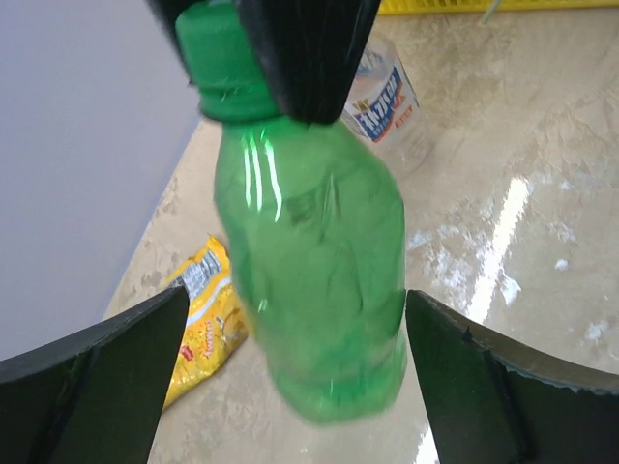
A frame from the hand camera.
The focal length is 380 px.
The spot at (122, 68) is 14.7 centimeters above the tabletop.
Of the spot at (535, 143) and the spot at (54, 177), the spot at (54, 177) is higher.
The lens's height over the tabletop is 38.2 centimeters.
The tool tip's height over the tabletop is 25.7 centimeters.
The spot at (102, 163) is 10.8 centimeters above the tabletop.
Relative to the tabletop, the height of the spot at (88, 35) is 20.3 centimeters.
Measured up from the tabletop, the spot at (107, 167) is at 9.9 centimeters.
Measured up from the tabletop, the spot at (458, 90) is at 0.0 centimeters.
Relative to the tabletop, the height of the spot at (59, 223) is 12.3 centimeters.
